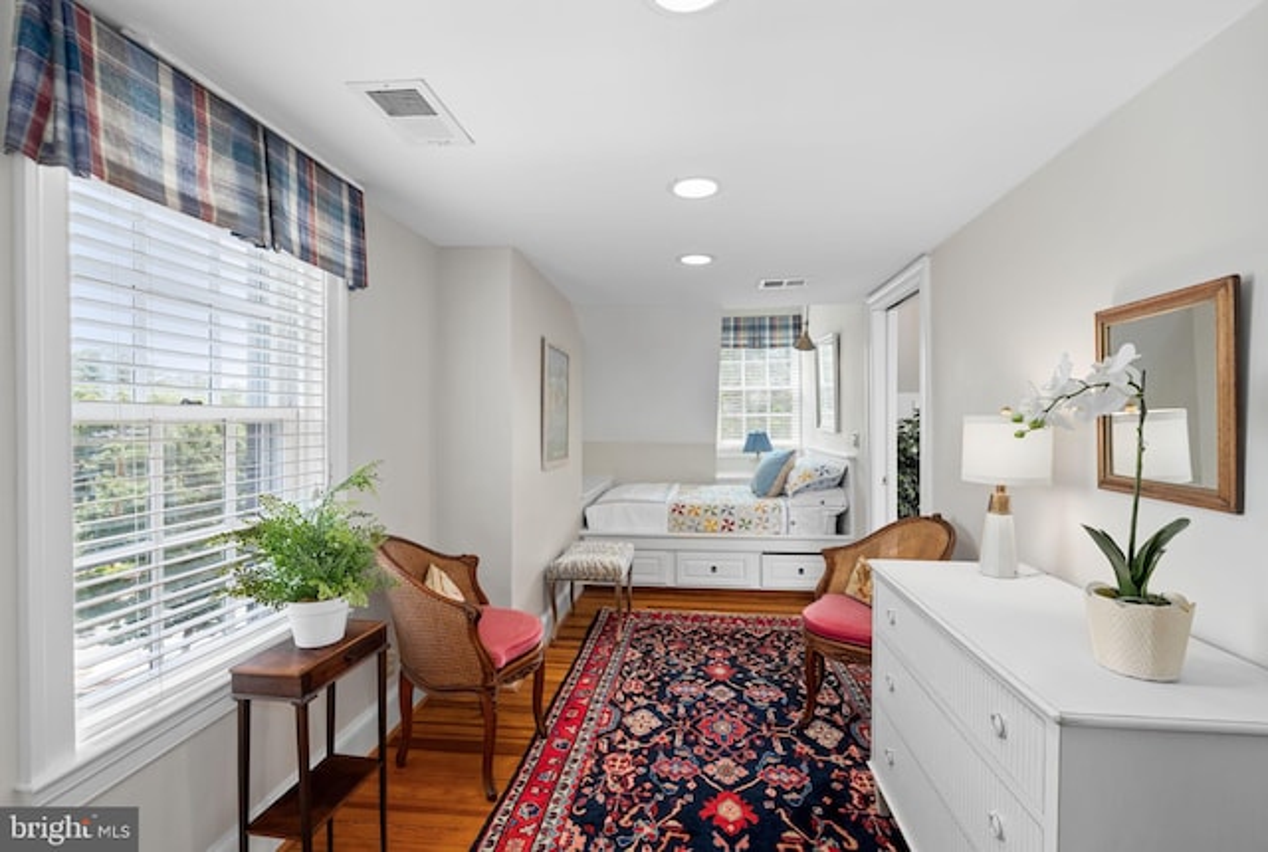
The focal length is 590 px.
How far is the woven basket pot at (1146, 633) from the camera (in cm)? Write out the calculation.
Endpoints: (1085, 613), (1194, 613)
Physical span ~ 21.5 cm
Span in pixels = 1194 - 1085 = 109 px
Depth = focal length * physical span / span in pixels = 590 * 21.5 / 109 = 116.4 cm
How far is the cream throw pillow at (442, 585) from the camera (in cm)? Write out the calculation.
Endpoints: (426, 573), (464, 600)
Physical span ~ 20.1 cm
Span in pixels = sqrt((464 - 426)**2 + (600 - 573)**2) = 47 px
Depth = focal length * physical span / span in pixels = 590 * 20.1 / 47 = 252.3 cm
